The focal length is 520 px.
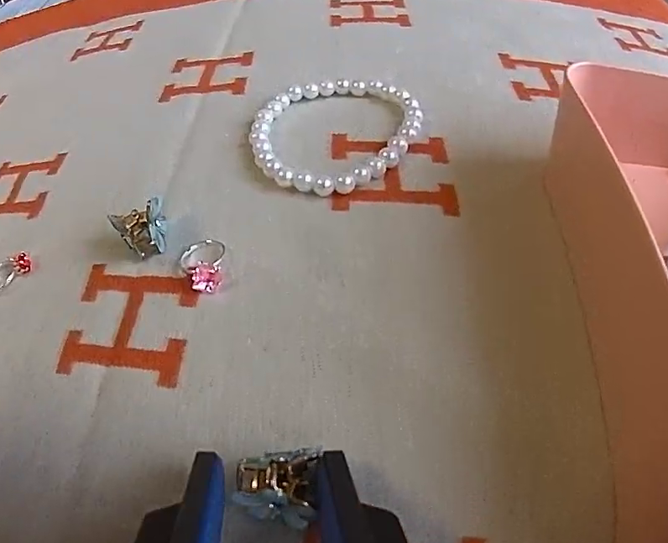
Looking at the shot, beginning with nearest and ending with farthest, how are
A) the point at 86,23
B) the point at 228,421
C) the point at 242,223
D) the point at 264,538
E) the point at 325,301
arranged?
the point at 264,538
the point at 228,421
the point at 325,301
the point at 242,223
the point at 86,23

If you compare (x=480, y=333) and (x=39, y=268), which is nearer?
(x=480, y=333)

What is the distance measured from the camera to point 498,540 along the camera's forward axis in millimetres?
111

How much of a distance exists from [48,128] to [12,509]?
0.663 ft

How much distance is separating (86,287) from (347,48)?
0.179 m

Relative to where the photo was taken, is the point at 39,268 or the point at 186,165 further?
the point at 186,165

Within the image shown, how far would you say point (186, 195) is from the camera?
0.193 meters

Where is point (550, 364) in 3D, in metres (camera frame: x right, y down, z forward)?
(0.064, 0.025, 0.140)

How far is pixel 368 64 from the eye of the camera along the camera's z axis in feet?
0.793

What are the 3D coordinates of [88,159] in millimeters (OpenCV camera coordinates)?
(-112, -55, 216)

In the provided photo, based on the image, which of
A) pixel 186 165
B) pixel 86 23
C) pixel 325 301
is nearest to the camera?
pixel 325 301

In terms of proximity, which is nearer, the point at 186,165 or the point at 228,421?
the point at 228,421

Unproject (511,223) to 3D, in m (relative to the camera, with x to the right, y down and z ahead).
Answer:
(0.062, -0.018, 0.173)

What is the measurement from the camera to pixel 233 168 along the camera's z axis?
20.0 cm

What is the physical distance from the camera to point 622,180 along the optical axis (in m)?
0.119

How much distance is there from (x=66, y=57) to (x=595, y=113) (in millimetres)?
317

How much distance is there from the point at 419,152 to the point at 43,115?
0.209m

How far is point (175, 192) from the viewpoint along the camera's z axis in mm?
194

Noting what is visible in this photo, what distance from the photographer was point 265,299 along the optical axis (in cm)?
16.0

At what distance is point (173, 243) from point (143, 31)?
8.11 inches

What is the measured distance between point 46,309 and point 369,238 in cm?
11.8

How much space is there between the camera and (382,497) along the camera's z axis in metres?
0.121

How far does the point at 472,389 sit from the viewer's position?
5.40 inches
